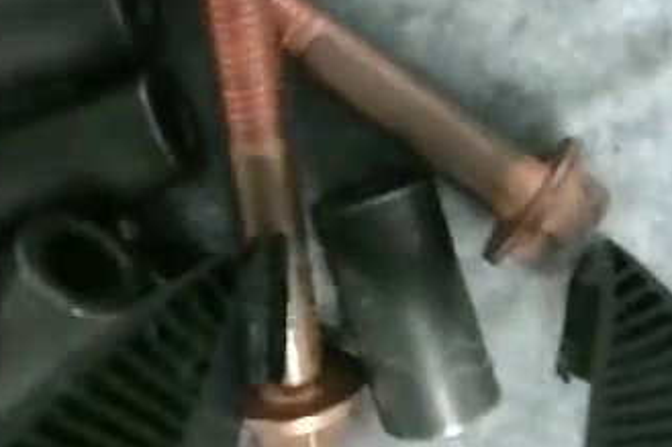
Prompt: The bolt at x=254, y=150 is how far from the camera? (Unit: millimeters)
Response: 126 mm

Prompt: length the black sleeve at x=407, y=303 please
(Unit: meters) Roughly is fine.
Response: 0.04 m

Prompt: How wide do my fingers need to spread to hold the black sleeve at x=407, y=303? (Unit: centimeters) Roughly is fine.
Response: 2 cm

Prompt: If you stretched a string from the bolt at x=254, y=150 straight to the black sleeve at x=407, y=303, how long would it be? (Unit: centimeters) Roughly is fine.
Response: 3 cm

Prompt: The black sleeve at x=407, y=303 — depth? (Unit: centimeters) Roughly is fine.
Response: 12 cm

